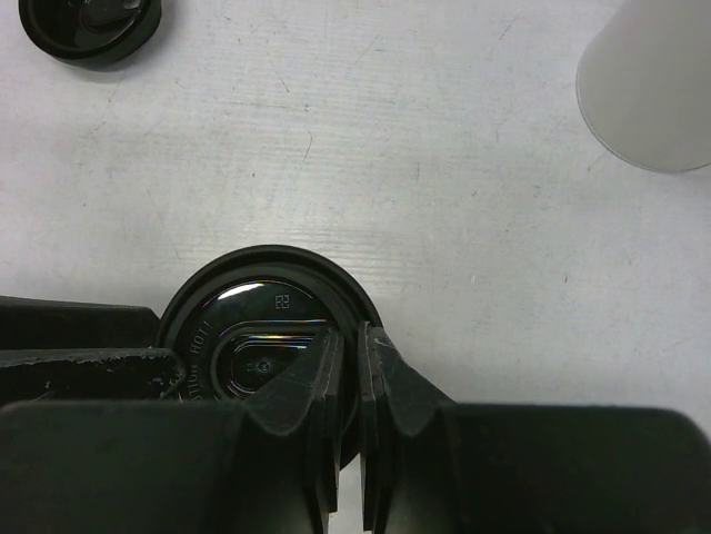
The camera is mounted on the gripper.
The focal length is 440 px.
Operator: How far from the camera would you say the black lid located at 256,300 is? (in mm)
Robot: approx. 150mm
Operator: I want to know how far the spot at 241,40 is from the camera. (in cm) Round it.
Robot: approx. 28cm
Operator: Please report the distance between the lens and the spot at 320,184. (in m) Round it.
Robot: approx. 0.26m
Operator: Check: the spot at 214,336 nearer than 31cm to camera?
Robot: yes
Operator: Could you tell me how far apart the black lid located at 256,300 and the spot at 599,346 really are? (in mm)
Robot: approx. 199mm
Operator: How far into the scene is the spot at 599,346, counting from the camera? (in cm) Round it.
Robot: approx. 24cm
